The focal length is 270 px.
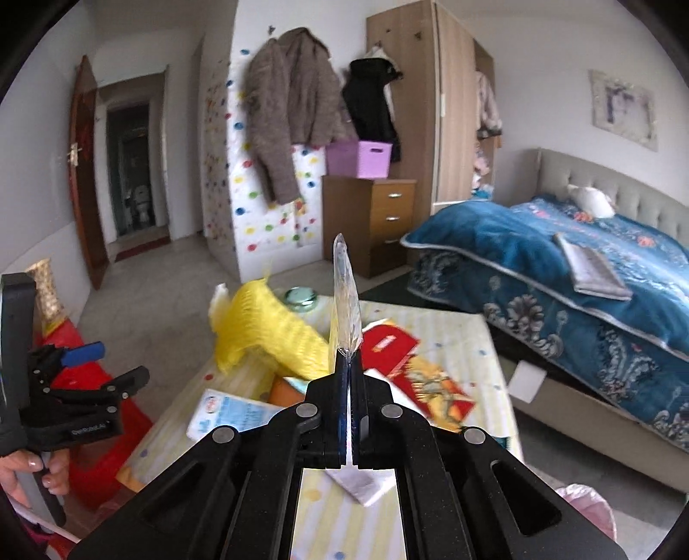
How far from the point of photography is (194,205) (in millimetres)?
2492

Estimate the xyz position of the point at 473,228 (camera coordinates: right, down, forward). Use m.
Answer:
(0.274, -0.139, 0.523)

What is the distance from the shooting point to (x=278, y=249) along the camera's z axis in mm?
1607

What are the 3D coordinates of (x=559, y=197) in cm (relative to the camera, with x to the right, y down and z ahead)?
(166.2, -75.1, 150.1)

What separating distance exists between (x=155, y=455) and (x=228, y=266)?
162.6cm

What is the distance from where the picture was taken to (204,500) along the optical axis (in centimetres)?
4.0

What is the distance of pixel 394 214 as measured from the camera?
1.522 metres

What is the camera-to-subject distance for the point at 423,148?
140.5 centimetres

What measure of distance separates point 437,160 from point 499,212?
41.53 inches

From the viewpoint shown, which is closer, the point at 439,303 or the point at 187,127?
the point at 439,303

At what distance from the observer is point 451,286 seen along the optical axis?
0.649 metres

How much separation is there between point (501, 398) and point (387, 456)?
348 mm

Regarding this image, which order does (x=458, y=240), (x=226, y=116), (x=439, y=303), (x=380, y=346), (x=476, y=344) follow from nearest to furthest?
(x=380, y=346) < (x=476, y=344) < (x=458, y=240) < (x=439, y=303) < (x=226, y=116)

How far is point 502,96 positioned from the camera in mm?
1698

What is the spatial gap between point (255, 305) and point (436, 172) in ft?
4.962

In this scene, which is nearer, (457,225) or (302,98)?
(457,225)

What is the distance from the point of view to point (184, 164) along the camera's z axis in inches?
87.46
